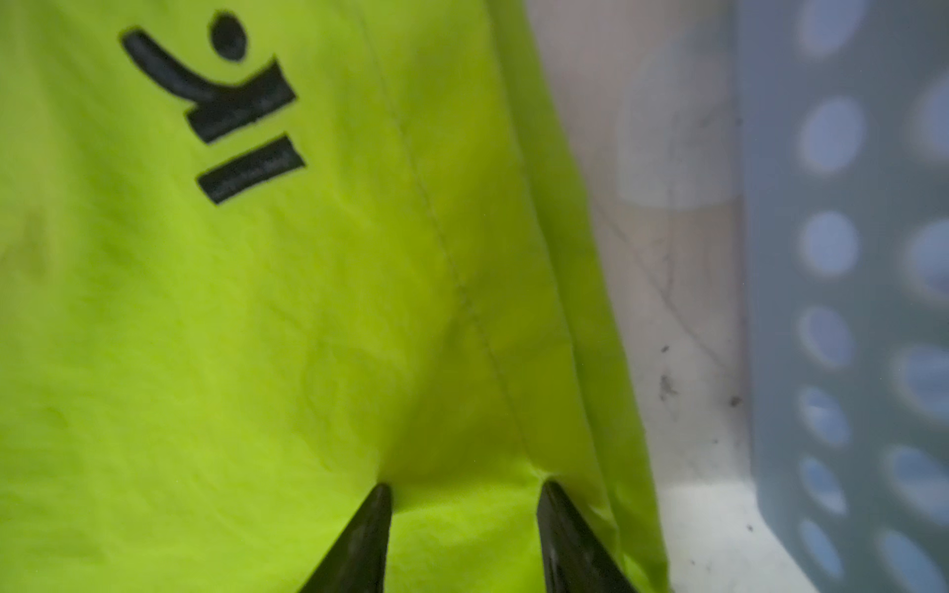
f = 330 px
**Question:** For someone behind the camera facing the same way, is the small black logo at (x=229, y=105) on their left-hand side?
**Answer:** Yes

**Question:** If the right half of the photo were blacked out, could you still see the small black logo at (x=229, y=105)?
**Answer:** Yes

